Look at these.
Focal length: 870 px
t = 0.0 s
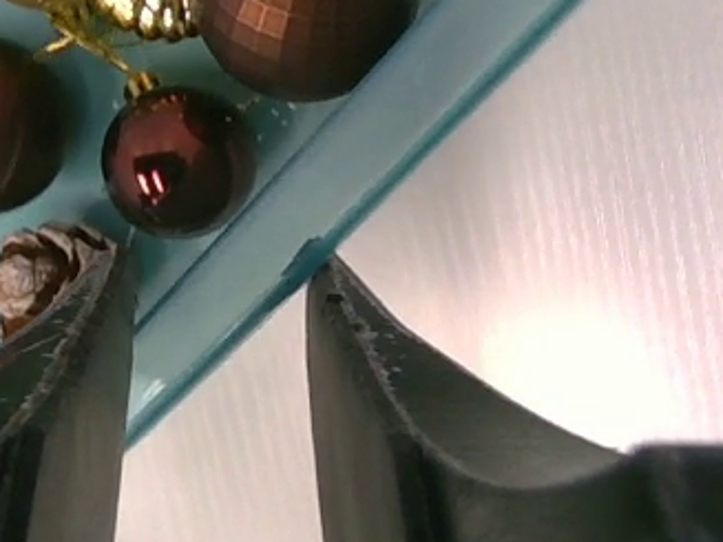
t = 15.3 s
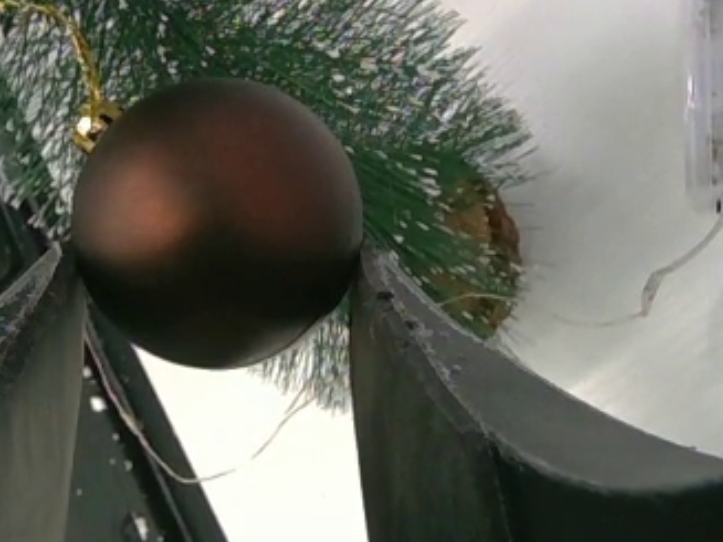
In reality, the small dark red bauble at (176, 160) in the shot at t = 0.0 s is 1.4 in wide.
